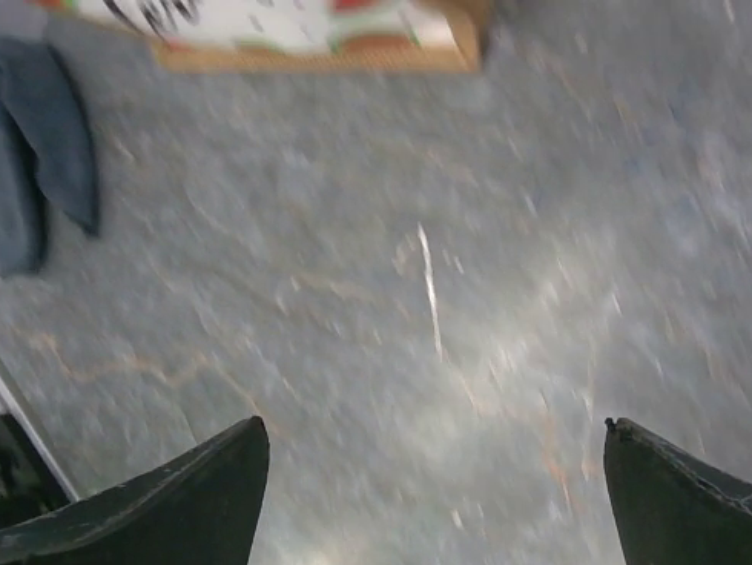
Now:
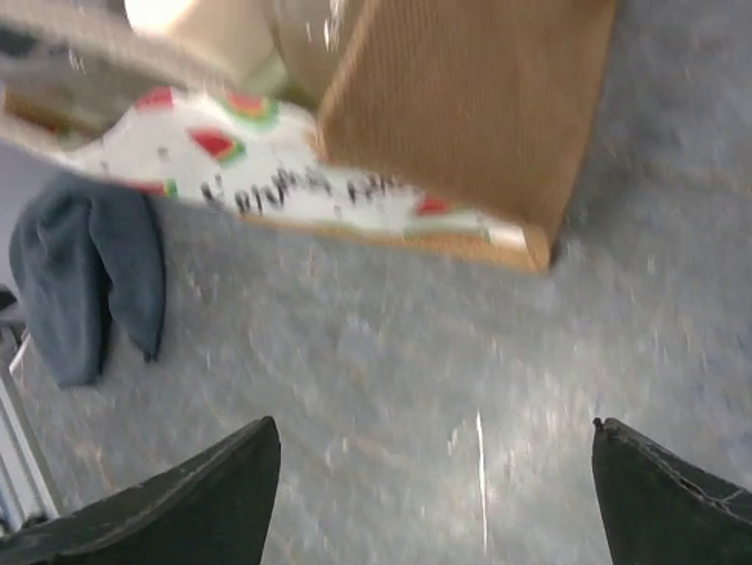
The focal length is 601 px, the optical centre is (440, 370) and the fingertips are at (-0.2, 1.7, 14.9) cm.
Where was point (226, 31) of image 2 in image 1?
out of view
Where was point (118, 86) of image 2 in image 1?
out of view
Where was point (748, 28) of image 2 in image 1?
out of view
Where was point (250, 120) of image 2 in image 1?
out of view
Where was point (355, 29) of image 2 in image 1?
out of view
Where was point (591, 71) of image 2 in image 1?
out of view
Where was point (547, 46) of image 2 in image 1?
out of view
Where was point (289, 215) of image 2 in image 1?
[206, 33]
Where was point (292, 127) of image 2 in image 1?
out of view
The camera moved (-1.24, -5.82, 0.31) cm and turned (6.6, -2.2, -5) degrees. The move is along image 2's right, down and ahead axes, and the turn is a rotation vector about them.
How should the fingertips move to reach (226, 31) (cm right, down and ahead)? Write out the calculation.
Same point in image 1: out of view, so can't triangulate
Depth ≈ 19.9 cm
Right of the camera ≈ -7.2 cm
Down from the camera ≈ -11.4 cm
Offset = (right, down, depth) - fingertips = (-7.2, -11.4, 19.9) - (-0.2, 1.7, 14.9) = (-7.0, -13.1, 5.0) cm
Would closing now pinch that exact spot? no
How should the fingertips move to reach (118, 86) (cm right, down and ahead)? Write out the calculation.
Same point in image 1: out of view, so can't triangulate
Depth ≈ 22.9 cm
Right of the camera ≈ -12.4 cm
Down from the camera ≈ -11.0 cm
Offset = (right, down, depth) - fingertips = (-12.4, -11.0, 22.9) - (-0.2, 1.7, 14.9) = (-12.2, -12.7, 8.0) cm
Would closing now pinch that exact spot? no
